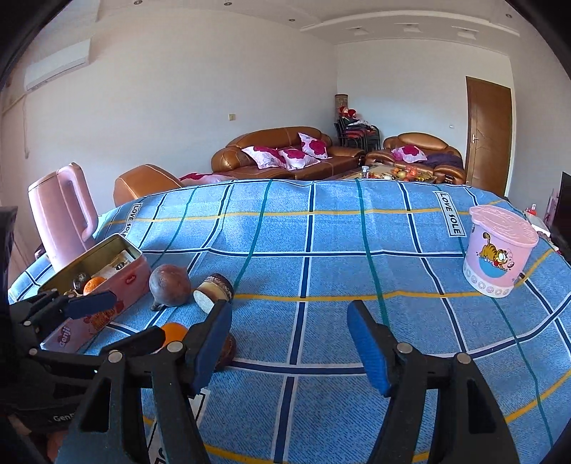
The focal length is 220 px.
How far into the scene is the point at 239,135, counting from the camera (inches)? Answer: About 98.9 in
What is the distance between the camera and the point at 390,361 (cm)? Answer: About 6.6 cm
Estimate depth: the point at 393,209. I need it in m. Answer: About 0.303 m
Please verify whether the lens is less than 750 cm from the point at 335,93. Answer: Yes
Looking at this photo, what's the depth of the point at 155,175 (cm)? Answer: About 105.2 cm
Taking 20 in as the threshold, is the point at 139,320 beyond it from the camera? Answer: No
